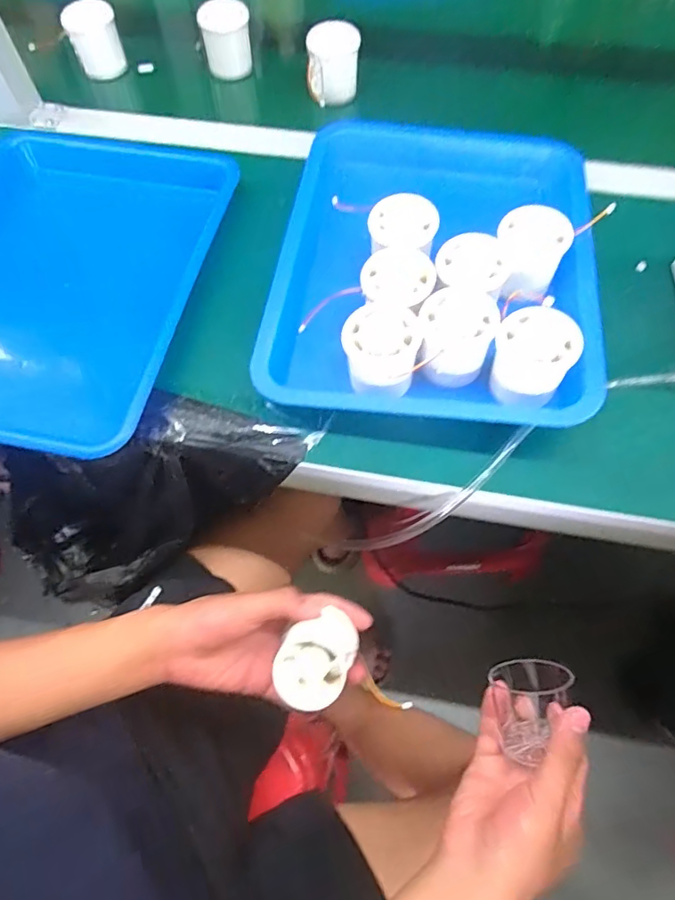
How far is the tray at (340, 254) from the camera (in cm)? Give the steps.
Edges: (249, 361), (606, 361)
Real size ≈ 31.1 cm
Size in pixels = 606 - 249 = 357 px
Focal length ≈ 530 px
Depth = focal length · real size / size in pixels = 530 · 31.1 / 357 = 46.2 cm
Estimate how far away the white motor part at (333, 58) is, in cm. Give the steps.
Edges: (333, 20), (333, 106)
Real size ≈ 9.7 cm
Size in pixels = 106 - 20 = 86 px
Depth = focal length · real size / size in pixels = 530 · 9.7 / 86 = 59.8 cm
